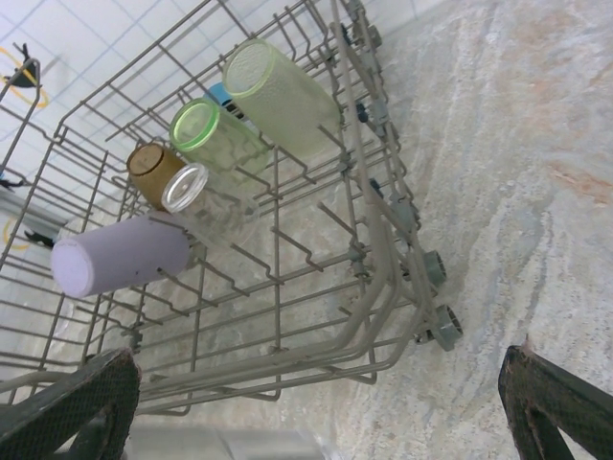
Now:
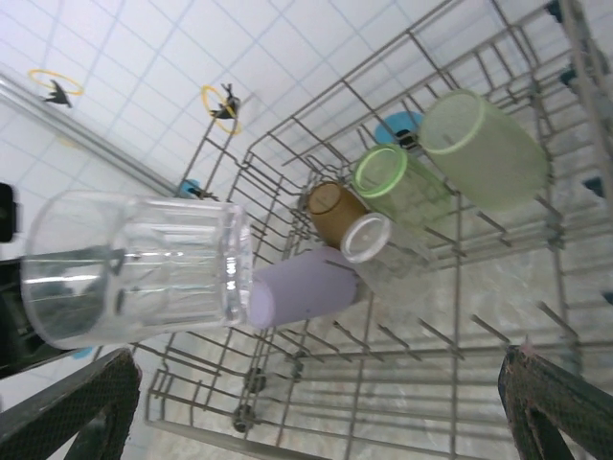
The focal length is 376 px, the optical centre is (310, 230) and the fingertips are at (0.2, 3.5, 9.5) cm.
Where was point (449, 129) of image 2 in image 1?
[248, 75]
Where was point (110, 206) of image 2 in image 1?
out of view
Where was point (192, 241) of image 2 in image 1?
out of view
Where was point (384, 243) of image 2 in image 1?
[202, 188]
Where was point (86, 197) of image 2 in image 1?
out of view
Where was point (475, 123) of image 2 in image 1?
[267, 66]
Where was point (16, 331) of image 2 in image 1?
out of view
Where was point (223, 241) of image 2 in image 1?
out of view
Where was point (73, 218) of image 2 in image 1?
out of view
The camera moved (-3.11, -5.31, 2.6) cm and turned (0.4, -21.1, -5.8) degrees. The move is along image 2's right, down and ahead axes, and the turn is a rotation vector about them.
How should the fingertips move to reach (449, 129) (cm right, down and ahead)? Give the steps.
Match in image 1: (248, 75)
Lens distortion: small
Without the rotation = (248, 75) rotated by (-0.4, 21.1, 5.8) degrees = (404, 77)
Disparity in y = 77 − 129 = -52 px
Pixels from centre = 77 − 230 = -153 px
Depth = (focal length × move down − pixels from centre × move ahead) / disparity = (376 × (-5.31) − (-153) × 2.6) / (-52) = (-1996.56 − (-397.8)) / (-52) = -1598.76 / (-52) = 30.7 cm
Right of the camera = (x − centre x) × depth / focal length = (449 − 310) × 30.7 / 376 = 11.3 cm
Down from the camera = (y − centre y) × depth / focal length = (129 − 230) × 30.7 / 376 = -8.2 cm
Offset = (right, down, depth) − fingertips = (11.3, -8.2, 30.7) − (0.2, 3.5, 9.5) = (11.1, -11.7, 21.2) cm
Would closing now pinch that exact spot? no
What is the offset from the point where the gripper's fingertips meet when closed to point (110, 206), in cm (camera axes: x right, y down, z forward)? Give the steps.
Match in image 1: out of view, so can't triangulate
Depth by eye ≈ 18.1 cm
Right of the camera = (x − centre x) × depth / focal length = (110 − 310) × 18.1 / 376 = -9.6 cm
Down from the camera = (y − centre y) × depth / focal length = (206 − 230) × 18.1 / 376 = -1.2 cm
Offset = (right, down, depth) − fingertips = (-9.6, -1.2, 18.1) − (0.2, 3.5, 9.5) = (-9.8, -4.7, 8.6) cm
Would closing now pinch that exact spot? no
